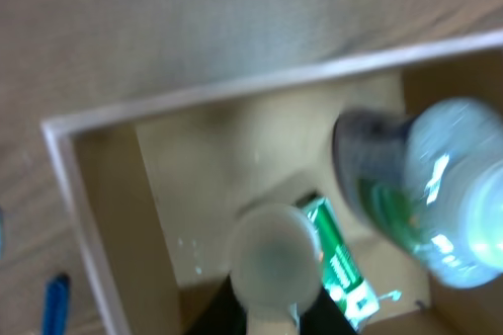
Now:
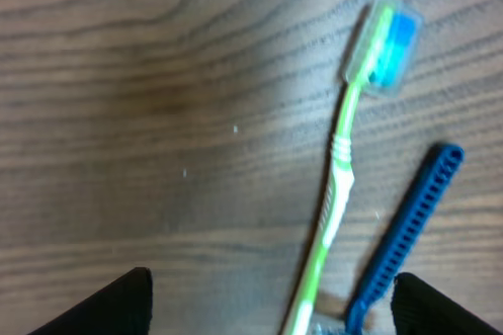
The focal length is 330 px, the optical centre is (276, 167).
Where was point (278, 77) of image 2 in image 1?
out of view
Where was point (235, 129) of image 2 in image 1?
out of view
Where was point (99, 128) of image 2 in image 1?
out of view
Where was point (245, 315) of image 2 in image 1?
out of view
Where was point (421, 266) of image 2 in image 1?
out of view
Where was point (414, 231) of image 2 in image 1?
out of view
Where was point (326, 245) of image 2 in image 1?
out of view
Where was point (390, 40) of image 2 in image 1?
out of view
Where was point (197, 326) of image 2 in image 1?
out of view
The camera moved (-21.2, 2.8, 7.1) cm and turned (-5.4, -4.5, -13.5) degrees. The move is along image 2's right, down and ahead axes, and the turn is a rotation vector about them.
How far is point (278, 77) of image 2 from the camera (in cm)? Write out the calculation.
Match in image 1: out of view, so can't triangulate
Depth by eye ≈ 14.6 cm
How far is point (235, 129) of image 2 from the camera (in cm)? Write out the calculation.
Match in image 1: out of view, so can't triangulate
Depth by eye ≈ 15.1 cm
